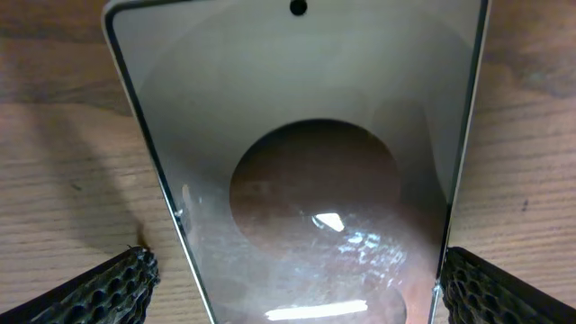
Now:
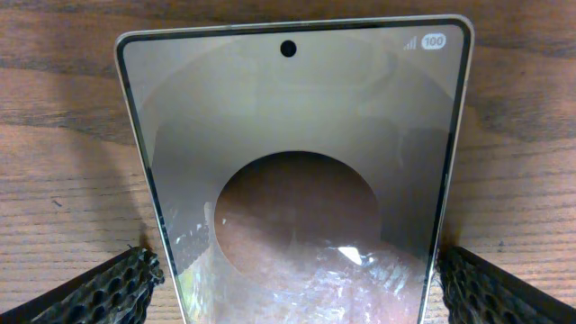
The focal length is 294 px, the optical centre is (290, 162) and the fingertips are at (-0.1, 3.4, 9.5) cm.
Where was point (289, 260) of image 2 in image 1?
[309, 232]
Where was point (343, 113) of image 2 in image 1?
[361, 75]
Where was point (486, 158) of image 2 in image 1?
[518, 118]
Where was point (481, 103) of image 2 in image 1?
[516, 60]
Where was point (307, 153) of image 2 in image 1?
[322, 121]
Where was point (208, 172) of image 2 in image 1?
[220, 150]
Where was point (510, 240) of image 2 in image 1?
[535, 199]
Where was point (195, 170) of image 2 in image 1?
[206, 150]
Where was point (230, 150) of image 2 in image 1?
[240, 125]
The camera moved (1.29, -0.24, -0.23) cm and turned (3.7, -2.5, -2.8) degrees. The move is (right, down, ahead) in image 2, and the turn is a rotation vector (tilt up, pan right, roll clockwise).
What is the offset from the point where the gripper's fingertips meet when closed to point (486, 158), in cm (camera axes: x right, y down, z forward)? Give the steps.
Same point in image 1: (518, 118)
Lens distortion: small
With the camera's turn undone = (518, 118) rotated by (-3.7, 2.5, 2.8) degrees = (539, 148)
Parallax in x = 539 - 486 = 53 px
Pixels from centre = 539 - 290 = 249 px
Depth = (focal length × move right - pixels from centre × move ahead) / parallax = (294 × 1.29 - 249 × (-0.23)) / 53 = (379.26 - (-57.27)) / 53 = 436.53 / 53 = 8.2 cm
Right of the camera = (x - centre x) × depth / focal length = (486 - 290) × 8.2 / 294 = 5.5 cm
Down from the camera = (y - centre y) × depth / focal length = (158 - 162) × 8.2 / 294 = -0.1 cm
Offset = (right, down, depth) - fingertips = (5.5, -0.1, 8.2) - (-0.1, 3.4, 9.5) = (5.6, -3.5, -1.3) cm
Would closing now pinch that exact spot? no
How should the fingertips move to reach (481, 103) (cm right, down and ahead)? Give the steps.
Same point in image 1: (516, 60)
Lens distortion: small
With the camera's turn undone = (516, 60) rotated by (-3.7, 2.5, 2.8) degrees = (537, 89)
Parallax in x = 537 - 481 = 56 px
Pixels from centre = 537 - 290 = 247 px
Depth = (focal length × move right - pixels from centre × move ahead) / parallax = (294 × 1.29 - 247 × (-0.23)) / 56 = (379.26 - (-56.81)) / 56 = 436.07 / 56 = 7.8 cm
Right of the camera = (x - centre x) × depth / focal length = (481 - 290) × 7.8 / 294 = 5.1 cm
Down from the camera = (y - centre y) × depth / focal length = (103 - 162) × 7.8 / 294 = -1.6 cm
Offset = (right, down, depth) - fingertips = (5.1, -1.6, 7.8) - (-0.1, 3.4, 9.5) = (5.2, -5.0, -1.7) cm
Would closing now pinch that exact spot? no
